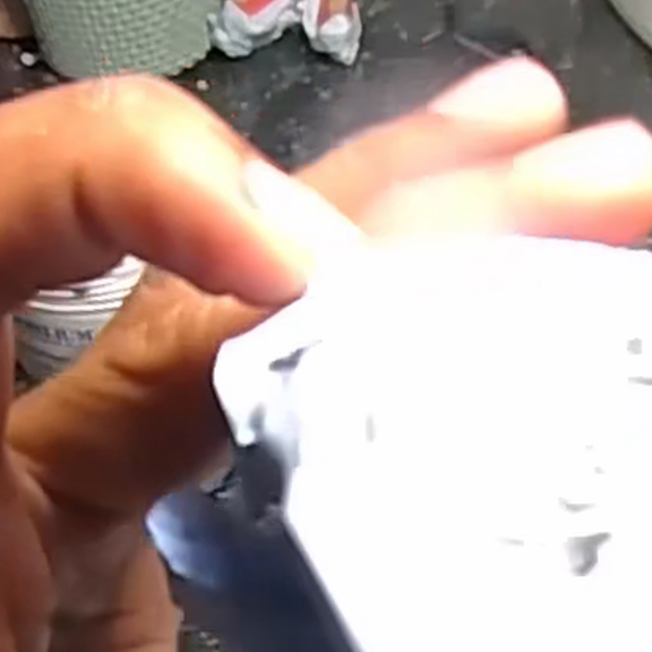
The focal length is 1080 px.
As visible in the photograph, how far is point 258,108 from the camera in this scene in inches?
20.19

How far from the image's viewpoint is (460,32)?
52.5cm

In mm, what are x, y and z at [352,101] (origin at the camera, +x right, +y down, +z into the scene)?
(12, -98, 495)

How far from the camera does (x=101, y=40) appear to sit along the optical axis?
49.2 cm

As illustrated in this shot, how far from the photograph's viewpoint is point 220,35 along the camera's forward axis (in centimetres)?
50.7

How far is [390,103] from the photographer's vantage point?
0.489 m

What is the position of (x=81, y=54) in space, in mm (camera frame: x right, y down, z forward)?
(-110, -120, 501)

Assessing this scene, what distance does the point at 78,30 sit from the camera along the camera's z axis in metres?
0.491

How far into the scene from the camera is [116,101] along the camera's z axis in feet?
0.305

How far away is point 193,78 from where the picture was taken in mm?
518

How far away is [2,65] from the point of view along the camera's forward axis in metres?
0.545

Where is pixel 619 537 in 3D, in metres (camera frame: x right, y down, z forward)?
(0.015, 0.011, 0.054)
